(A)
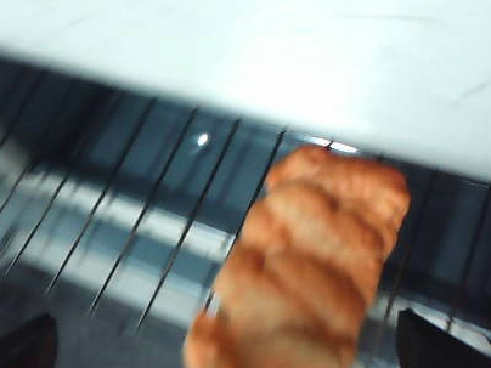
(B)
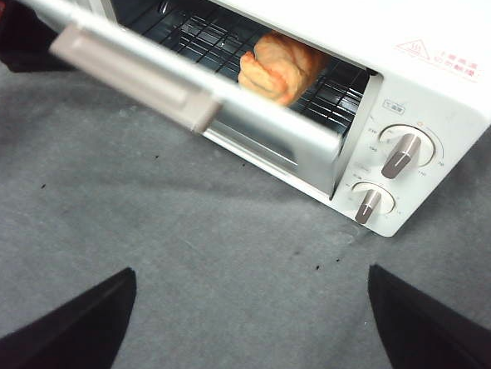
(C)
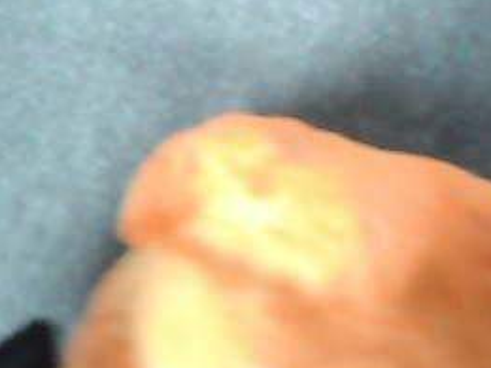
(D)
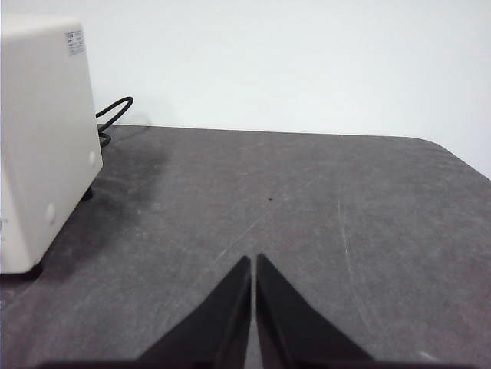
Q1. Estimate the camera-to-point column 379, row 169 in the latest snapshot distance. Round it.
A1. Its depth is about 58 centimetres.

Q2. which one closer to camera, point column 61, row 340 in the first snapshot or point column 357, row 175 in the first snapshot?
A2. That would be point column 357, row 175 in the first snapshot.

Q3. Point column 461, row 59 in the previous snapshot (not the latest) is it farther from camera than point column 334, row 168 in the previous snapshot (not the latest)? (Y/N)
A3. Y

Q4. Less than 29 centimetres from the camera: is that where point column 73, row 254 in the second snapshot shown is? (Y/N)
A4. N

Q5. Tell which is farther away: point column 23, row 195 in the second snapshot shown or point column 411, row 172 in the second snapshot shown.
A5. Point column 23, row 195 in the second snapshot shown.

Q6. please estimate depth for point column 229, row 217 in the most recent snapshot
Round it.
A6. Depth: 42 centimetres.

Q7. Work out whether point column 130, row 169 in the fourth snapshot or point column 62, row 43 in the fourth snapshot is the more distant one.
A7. The more distant is point column 130, row 169 in the fourth snapshot.

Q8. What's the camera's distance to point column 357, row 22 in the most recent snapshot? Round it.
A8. 63 centimetres.

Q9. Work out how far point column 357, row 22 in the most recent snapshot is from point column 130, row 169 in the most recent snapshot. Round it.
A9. 47 centimetres or so.

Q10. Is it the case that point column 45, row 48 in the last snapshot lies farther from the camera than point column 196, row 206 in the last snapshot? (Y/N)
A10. N

